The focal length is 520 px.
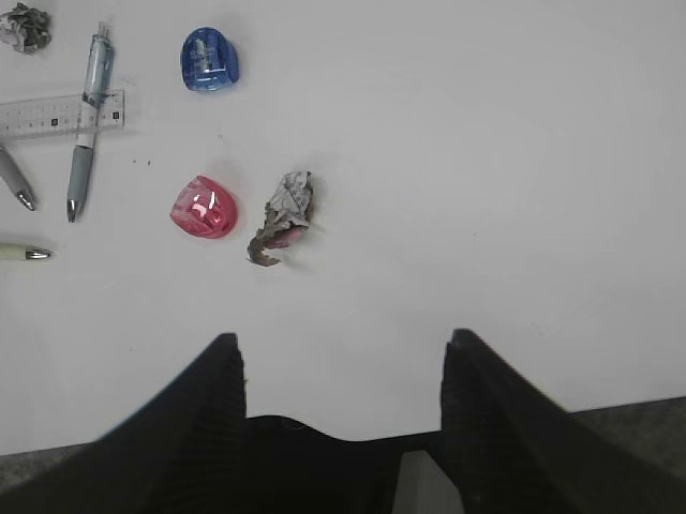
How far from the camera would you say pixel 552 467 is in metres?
0.068

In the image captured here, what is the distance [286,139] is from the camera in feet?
1.186

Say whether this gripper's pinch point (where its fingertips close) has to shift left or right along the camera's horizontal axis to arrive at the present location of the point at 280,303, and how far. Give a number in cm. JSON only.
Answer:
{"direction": "left", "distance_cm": 4.2}

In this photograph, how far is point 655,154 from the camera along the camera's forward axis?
0.314 m

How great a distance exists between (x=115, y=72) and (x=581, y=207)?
33.8cm

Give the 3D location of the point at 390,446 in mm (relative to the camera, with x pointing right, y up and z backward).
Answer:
(67, -306, -772)

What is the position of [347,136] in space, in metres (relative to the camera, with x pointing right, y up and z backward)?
(0.002, 0.067, -0.353)

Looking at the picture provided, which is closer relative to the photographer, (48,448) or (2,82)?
(48,448)

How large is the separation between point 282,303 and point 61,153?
0.205 metres

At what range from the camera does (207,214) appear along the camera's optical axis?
350 millimetres

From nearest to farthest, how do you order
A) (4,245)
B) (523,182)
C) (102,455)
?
(102,455), (523,182), (4,245)

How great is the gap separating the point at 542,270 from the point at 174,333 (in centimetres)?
24.8

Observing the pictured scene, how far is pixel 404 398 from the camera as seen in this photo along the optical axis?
0.332 metres

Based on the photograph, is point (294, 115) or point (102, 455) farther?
point (294, 115)

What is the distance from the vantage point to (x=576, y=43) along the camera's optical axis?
32.8 cm

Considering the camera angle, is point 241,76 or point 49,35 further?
point 49,35

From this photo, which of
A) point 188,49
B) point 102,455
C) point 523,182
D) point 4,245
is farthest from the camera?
point 4,245

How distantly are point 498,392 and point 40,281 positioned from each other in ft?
1.284

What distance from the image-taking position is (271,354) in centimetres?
35.1

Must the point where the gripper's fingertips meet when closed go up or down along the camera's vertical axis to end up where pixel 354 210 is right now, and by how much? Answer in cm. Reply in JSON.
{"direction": "up", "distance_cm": 4.3}

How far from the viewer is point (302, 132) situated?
0.360 m

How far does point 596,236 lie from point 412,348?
13.1cm

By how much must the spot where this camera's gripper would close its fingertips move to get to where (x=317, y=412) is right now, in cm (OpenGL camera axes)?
(-1.7, -8.9, -22.1)

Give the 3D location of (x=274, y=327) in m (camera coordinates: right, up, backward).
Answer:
(-0.047, -0.061, -0.352)

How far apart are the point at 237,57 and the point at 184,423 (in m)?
0.335

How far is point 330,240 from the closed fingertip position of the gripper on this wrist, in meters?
0.230

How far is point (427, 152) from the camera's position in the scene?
0.341 m
